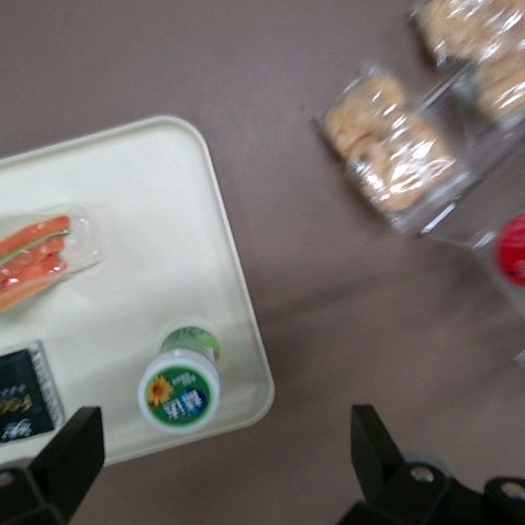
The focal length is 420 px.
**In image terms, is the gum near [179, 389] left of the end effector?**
yes

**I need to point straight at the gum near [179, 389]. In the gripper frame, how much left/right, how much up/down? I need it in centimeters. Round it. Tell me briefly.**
Move the gripper 4 cm left and 4 cm down.

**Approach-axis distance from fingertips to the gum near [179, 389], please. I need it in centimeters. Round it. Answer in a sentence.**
Projected onto the approach axis, the distance from the fingertips to the gum near [179, 389] comes to 10 cm.

